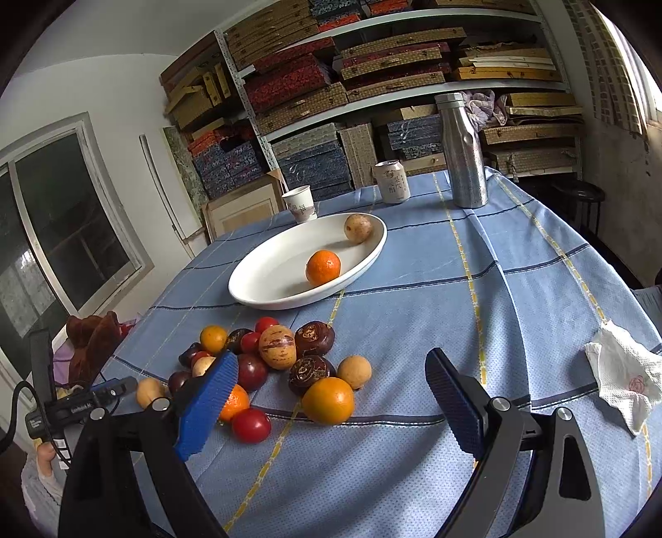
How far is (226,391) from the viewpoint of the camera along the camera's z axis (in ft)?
0.318

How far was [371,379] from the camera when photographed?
203 millimetres

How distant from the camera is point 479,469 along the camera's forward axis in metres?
0.042

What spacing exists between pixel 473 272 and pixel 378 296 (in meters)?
0.118

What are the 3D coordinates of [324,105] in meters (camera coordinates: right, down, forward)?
(-0.044, -0.934, 1.113)

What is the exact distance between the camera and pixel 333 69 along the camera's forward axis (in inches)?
45.78

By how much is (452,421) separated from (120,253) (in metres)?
1.684

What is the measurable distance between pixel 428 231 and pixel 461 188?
12.0 cm

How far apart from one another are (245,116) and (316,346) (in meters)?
2.030

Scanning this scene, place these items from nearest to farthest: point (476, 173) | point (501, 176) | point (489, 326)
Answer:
point (489, 326)
point (476, 173)
point (501, 176)

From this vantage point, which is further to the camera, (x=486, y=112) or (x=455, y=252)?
(x=486, y=112)

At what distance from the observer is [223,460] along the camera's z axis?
16.6cm

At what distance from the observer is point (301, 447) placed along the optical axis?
0.166 metres

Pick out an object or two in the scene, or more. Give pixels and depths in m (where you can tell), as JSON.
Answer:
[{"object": "drink can", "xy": [392, 182], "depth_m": 0.494}, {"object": "white oval plate", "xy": [269, 273], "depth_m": 0.427}, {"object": "paper cup", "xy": [301, 204], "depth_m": 0.582}, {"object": "steel bottle", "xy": [462, 151], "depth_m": 0.351}, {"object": "crumpled tissue", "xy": [623, 383]}, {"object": "tan fruit", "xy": [358, 228], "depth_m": 0.378}]

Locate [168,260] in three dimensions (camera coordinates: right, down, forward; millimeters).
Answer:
(-1041, -141, 1367)

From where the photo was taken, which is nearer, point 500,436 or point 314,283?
point 500,436

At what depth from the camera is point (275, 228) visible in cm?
66.4

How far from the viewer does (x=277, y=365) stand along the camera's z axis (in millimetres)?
228
